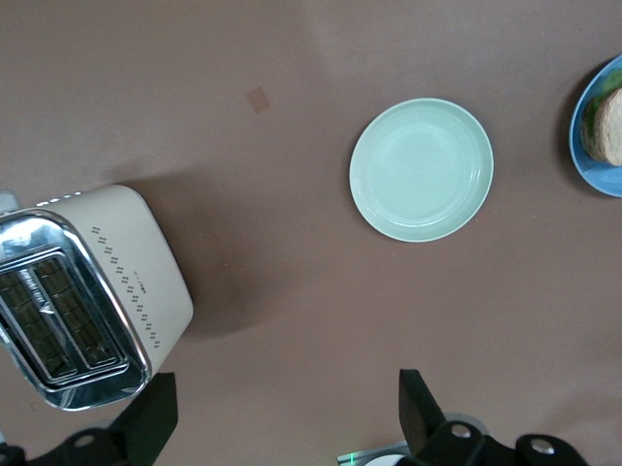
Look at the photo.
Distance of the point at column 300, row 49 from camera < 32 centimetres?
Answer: No.
